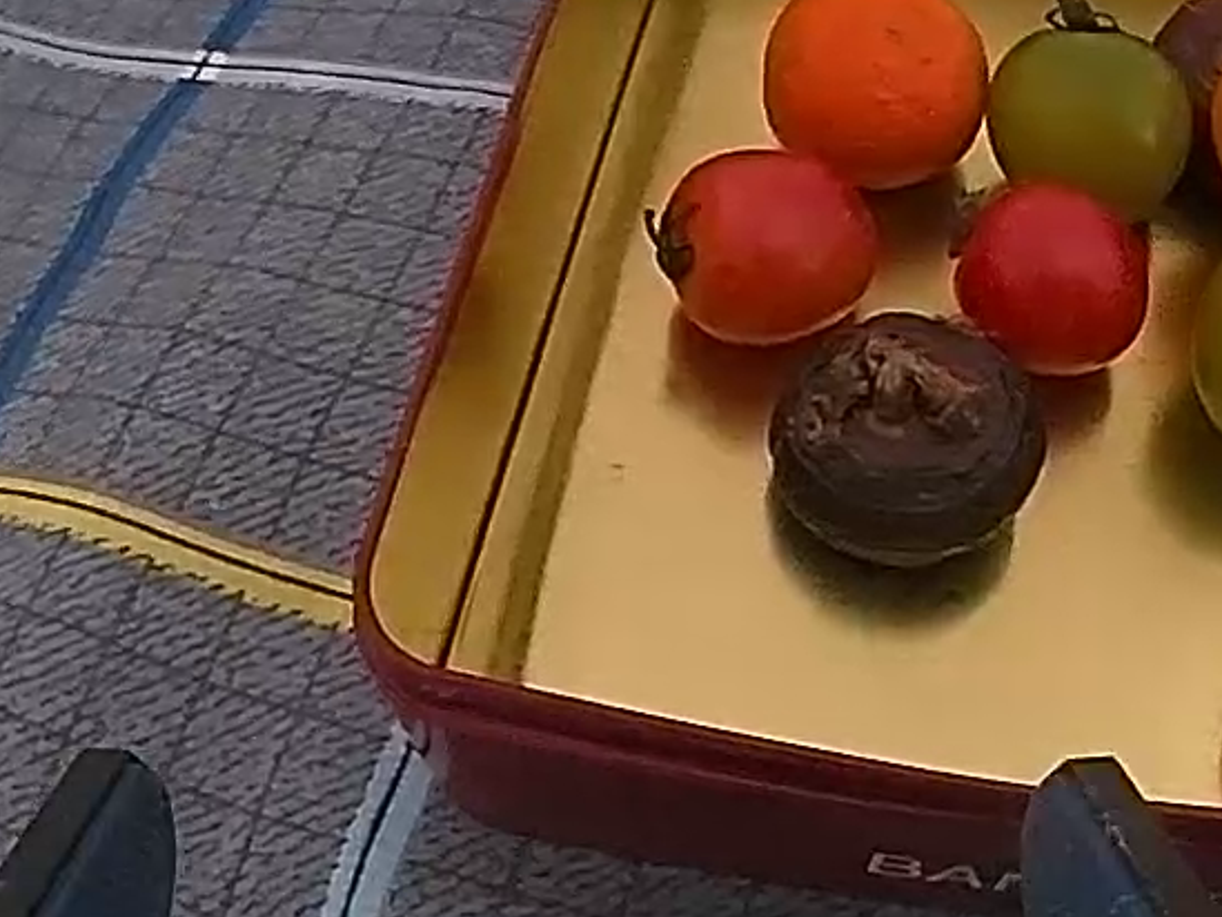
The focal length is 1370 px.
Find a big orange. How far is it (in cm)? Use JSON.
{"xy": [875, 79], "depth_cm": 22.1}
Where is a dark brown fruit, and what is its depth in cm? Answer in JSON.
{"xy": [913, 419], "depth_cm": 18.8}
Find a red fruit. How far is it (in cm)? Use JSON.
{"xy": [764, 239], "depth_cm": 20.7}
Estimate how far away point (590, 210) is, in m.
0.244
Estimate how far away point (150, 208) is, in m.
0.261
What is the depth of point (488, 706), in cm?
14.6
